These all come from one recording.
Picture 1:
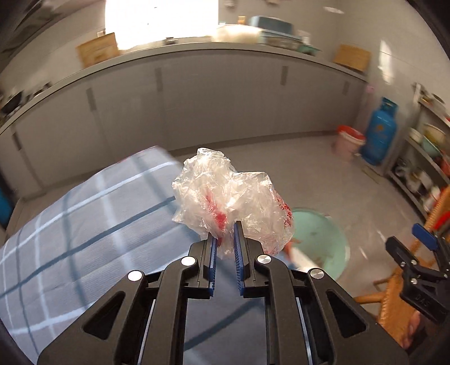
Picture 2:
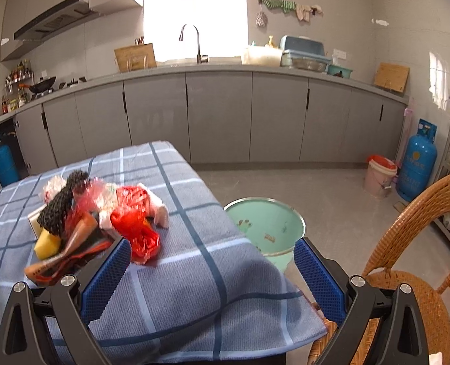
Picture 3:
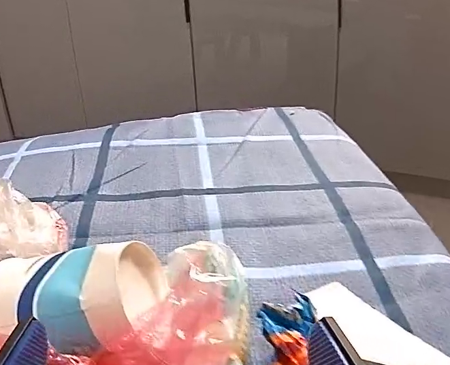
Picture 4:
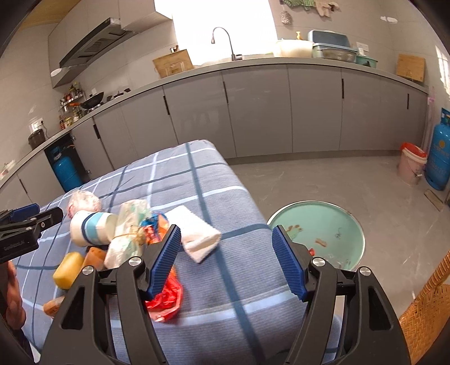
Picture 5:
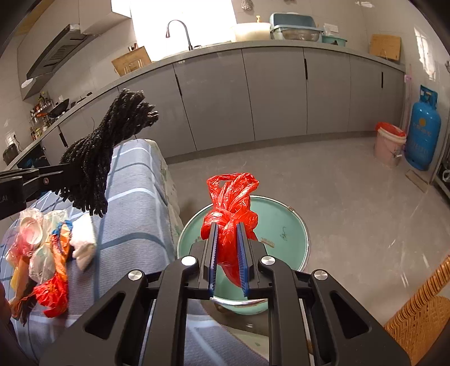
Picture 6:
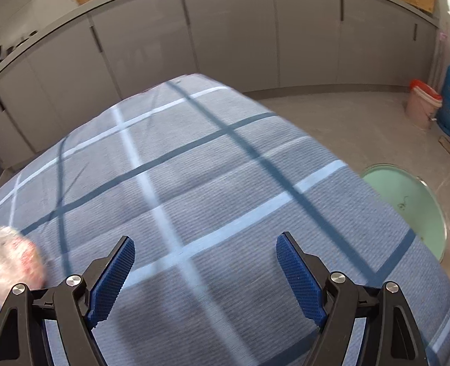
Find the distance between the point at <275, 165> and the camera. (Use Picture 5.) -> 107.1 centimetres
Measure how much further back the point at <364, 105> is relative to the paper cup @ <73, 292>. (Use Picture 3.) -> 98.3 centimetres
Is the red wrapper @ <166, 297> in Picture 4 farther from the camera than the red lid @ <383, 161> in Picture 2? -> No
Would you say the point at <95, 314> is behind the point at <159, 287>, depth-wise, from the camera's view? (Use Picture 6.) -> No
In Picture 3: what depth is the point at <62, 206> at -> 34.9 centimetres
